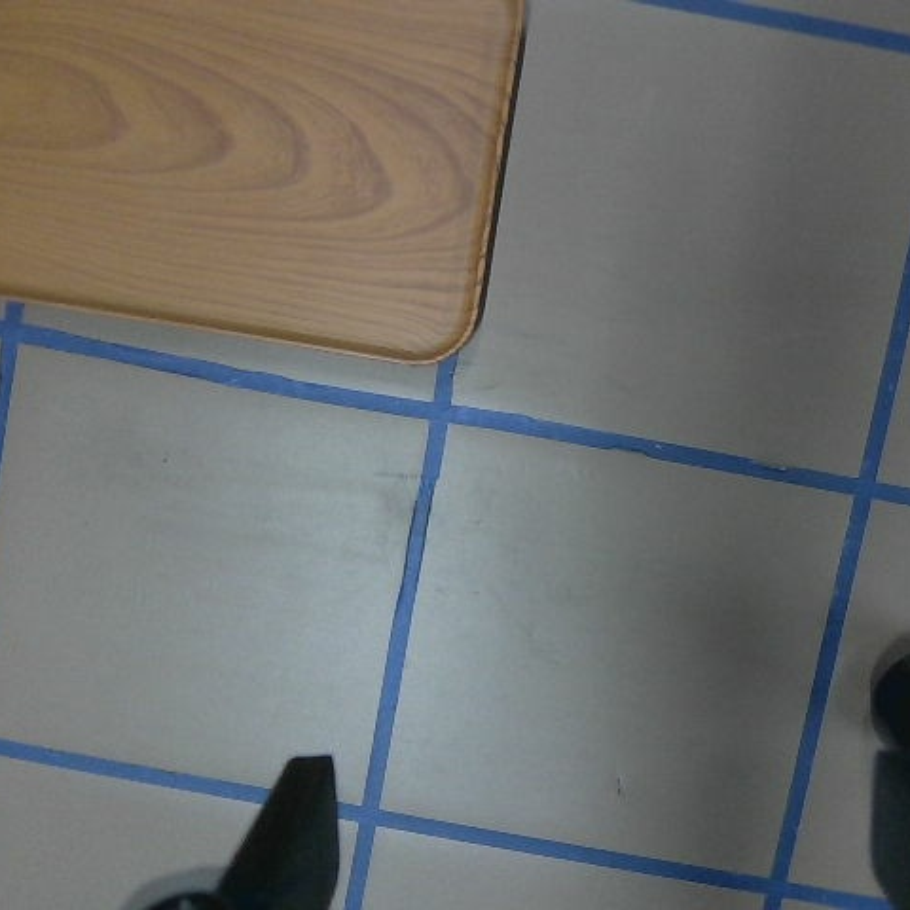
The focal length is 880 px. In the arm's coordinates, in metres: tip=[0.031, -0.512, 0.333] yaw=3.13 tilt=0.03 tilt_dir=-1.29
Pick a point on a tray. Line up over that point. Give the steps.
Tray: pixel (273, 169)
Where the gripper would land: (558, 517)
Offset right in the image ≈ -0.153 m
Offset up in the image ≈ 0.191 m
Image right, in the arm's axes = (cos(yaw), sin(yaw)) = (cos(3.13), sin(3.13)) = (-1.000, 0.012)
Image up, in the arm's axes = (-sin(yaw), cos(yaw)) = (-0.012, -1.000)
Move = offset right × image right + offset up × image up = -0.153 × (-1.000, 0.012) + 0.191 × (-0.012, -1.000) = (0.151, -0.193) m
Target = tip + move = (0.031, -0.512) + (0.151, -0.193) = (0.182, -0.705) m
Distance to move = √(0.151² + (-0.193)²) = 0.245 m
Lined up before the move (within 0.02 m)? 0.245 ≥ 0.02, so no
